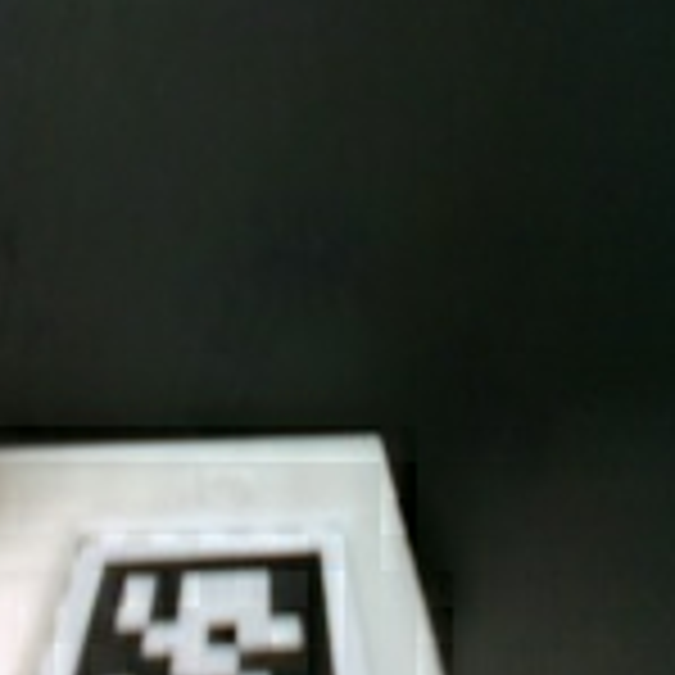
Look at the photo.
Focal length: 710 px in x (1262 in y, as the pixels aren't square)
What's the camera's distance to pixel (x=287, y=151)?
0.080 m
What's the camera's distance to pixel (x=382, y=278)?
0.084 m
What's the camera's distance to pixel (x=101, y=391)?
0.083 m
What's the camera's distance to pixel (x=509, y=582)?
0.092 m
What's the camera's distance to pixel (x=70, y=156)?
0.078 m
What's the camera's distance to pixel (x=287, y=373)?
0.084 m
